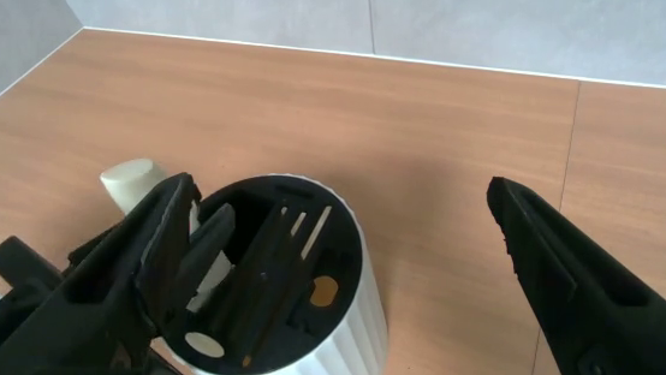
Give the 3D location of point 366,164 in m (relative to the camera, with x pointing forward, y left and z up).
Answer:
(0.575, -0.047, 0.034)

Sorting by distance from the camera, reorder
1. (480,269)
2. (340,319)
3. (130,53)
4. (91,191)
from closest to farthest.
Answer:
(340,319) < (480,269) < (91,191) < (130,53)

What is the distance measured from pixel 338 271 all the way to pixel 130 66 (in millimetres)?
810

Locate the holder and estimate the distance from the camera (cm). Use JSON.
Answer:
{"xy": [346, 323], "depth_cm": 23.7}

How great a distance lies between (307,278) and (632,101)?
541 millimetres

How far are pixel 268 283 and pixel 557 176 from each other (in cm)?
42.2

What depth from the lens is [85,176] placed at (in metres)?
0.677

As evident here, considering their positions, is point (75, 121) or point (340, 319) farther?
point (75, 121)

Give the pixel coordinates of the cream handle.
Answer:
[130,179]

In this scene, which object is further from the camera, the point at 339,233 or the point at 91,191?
the point at 91,191

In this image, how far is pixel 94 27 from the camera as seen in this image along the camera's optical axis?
97.1 centimetres

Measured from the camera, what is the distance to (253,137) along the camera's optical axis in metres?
0.659

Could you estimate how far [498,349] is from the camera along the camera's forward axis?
38.8cm

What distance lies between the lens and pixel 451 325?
0.409m

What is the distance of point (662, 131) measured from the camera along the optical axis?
0.519 meters

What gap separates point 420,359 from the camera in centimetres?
39.2

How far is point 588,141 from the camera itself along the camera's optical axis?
0.532m

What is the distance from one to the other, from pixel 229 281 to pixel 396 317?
23.1 cm

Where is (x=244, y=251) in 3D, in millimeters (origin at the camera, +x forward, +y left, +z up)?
(274, 62, -45)
